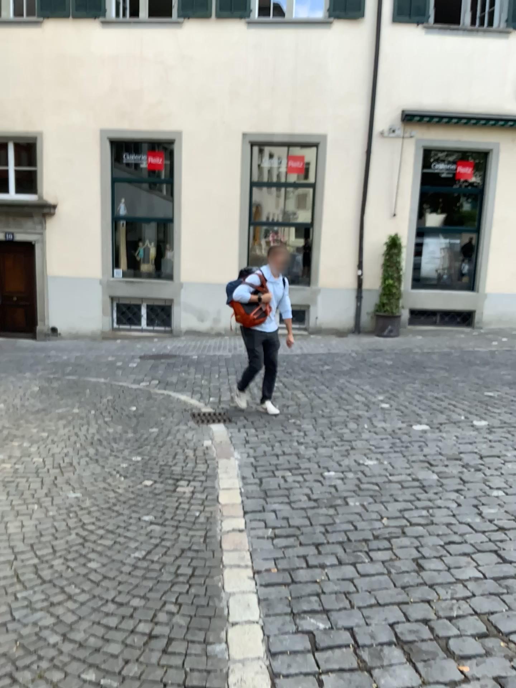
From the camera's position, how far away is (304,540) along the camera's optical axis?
3080 mm

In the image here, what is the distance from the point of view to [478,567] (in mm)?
2752

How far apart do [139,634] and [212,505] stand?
1.33 metres

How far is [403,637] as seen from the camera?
2234 mm

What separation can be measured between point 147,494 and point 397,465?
1.81 m

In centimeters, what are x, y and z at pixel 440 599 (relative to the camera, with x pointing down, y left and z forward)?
(111, -78, 249)

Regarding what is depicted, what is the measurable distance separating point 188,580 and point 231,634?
468 mm

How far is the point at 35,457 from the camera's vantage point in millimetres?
4340

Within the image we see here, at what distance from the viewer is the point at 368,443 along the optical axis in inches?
188

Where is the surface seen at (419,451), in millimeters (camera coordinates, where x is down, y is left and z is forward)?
(858, -1254, 4520)

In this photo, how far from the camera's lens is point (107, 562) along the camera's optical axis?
284 cm

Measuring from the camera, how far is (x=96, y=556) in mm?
2895

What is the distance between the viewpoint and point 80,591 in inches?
101

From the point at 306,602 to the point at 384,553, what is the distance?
60 centimetres

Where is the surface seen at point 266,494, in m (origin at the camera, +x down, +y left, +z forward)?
(0.99, -0.05, 3.75)

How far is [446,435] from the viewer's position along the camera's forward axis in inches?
193
